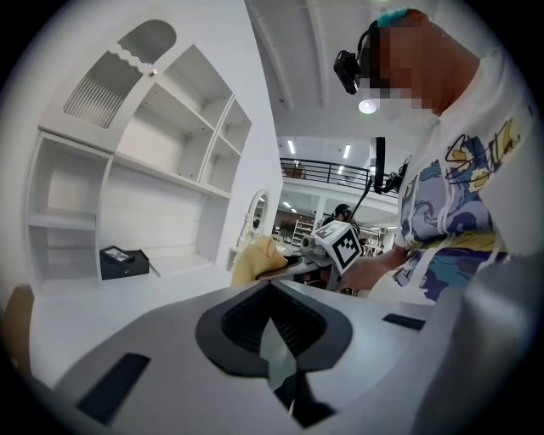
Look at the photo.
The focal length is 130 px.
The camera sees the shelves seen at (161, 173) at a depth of 0.45 m.
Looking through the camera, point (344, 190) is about 3.97 m away.
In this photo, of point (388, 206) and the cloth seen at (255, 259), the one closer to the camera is the cloth seen at (255, 259).
